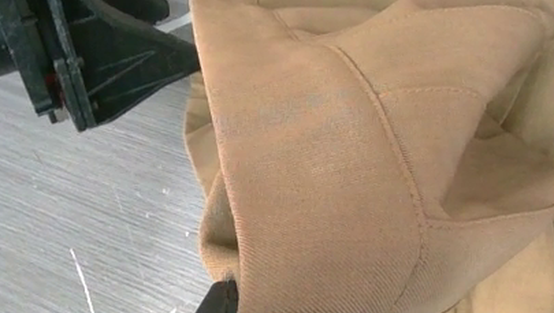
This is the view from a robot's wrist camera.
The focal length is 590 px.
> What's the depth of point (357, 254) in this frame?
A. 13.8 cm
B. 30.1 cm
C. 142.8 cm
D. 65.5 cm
A.
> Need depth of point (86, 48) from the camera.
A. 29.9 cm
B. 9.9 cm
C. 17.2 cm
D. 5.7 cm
A.
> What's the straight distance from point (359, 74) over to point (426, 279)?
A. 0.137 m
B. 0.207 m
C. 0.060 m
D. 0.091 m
C.
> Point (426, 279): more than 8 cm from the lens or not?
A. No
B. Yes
B.
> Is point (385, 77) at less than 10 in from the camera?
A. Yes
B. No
A.
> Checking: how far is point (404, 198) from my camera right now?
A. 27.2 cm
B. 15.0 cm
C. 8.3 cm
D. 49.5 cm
B.
